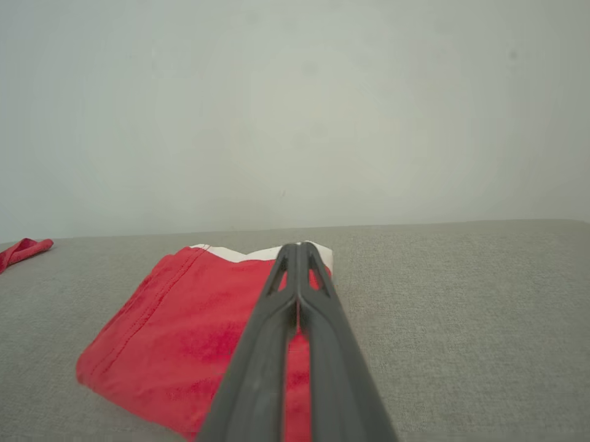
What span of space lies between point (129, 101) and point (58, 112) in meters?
0.16

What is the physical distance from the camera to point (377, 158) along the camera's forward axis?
1.708 ft

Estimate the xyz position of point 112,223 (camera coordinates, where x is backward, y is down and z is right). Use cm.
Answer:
(-66.9, 0.5, -40.0)

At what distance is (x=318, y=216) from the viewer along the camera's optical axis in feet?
1.90

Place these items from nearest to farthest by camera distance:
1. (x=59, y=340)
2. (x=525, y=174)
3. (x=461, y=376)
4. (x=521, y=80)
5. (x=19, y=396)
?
(x=461, y=376), (x=19, y=396), (x=59, y=340), (x=521, y=80), (x=525, y=174)

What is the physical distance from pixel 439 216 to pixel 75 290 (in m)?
0.55

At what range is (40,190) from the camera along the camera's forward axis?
0.67 meters

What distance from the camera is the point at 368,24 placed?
451 mm

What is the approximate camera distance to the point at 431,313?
23.8 centimetres

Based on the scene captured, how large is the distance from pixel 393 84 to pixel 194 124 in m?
0.34

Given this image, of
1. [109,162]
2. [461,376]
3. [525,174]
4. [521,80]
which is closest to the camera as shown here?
[461,376]

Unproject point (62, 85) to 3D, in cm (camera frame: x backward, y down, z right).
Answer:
(-56.8, -24.7, -42.4)

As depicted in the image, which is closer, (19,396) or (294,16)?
(19,396)

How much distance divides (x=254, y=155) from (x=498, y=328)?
457 millimetres

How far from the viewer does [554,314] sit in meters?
0.22

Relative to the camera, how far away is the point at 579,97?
43.1cm

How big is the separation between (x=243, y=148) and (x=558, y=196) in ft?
1.83

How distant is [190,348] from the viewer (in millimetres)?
197

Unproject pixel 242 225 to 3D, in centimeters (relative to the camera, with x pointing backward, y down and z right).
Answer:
(-61.6, 0.9, -10.7)

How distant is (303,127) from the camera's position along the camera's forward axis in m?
0.52

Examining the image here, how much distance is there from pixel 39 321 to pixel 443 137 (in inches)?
22.89

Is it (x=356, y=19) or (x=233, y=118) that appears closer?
(x=356, y=19)

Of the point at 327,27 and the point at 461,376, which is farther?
the point at 327,27
